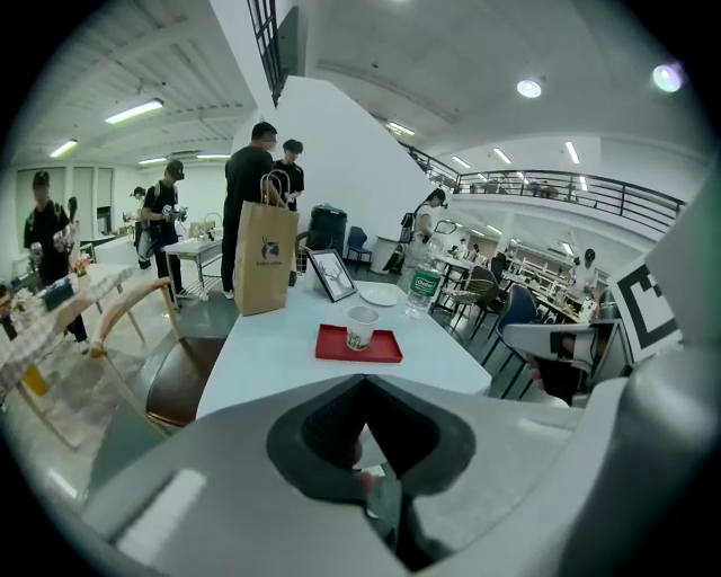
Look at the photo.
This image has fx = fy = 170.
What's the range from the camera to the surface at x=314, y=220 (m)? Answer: 2.427 metres, roughly.
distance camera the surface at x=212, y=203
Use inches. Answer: 100.7 inches.
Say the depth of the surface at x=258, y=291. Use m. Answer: Estimated at 0.389 metres.
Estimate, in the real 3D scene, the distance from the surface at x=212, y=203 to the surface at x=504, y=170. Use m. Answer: I'd say 6.867 metres.
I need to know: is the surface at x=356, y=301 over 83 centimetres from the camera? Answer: No
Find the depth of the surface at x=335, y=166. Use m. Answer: It's about 2.560 metres away.
